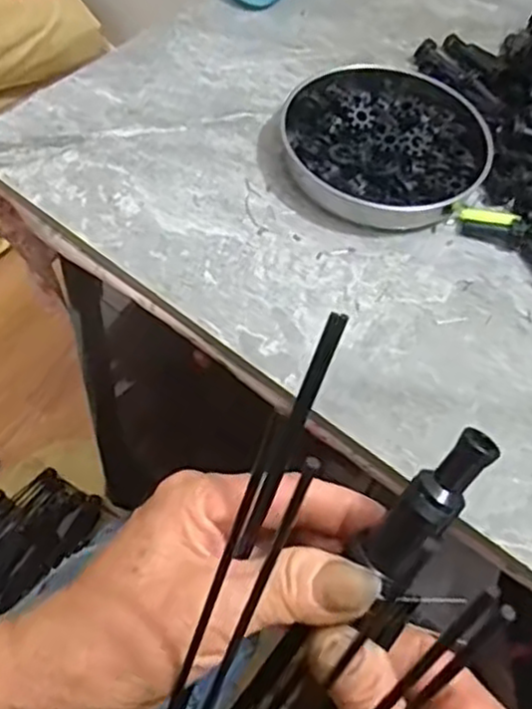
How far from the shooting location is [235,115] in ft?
1.72

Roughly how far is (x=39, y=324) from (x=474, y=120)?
0.99 m

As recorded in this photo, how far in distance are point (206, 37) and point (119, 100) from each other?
4.14 inches

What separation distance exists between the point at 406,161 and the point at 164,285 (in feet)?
0.60

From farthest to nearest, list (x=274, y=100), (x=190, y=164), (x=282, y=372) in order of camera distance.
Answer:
(x=274, y=100) → (x=190, y=164) → (x=282, y=372)

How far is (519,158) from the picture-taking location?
20.04 inches

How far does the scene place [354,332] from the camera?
42.9 centimetres

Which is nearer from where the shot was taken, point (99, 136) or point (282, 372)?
point (282, 372)

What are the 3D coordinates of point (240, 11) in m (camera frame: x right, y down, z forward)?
(-0.022, -0.292, 0.603)

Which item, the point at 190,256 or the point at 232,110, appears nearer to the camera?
the point at 190,256

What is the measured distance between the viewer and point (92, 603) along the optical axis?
23.9cm

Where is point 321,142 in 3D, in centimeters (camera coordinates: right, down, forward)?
(3.7, -14.3, 48.4)

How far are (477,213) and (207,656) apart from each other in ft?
1.15

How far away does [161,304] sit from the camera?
0.43 m

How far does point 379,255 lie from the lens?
46.3cm

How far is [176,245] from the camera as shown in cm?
44.9

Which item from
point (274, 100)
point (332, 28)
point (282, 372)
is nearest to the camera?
point (282, 372)

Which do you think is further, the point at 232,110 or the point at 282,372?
the point at 232,110

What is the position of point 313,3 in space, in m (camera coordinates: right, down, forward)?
(0.041, -0.303, 0.612)

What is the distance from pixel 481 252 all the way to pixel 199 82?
24.6 centimetres

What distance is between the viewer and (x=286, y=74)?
560 millimetres

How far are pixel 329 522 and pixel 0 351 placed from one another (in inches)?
44.83

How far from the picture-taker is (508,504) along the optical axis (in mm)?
380
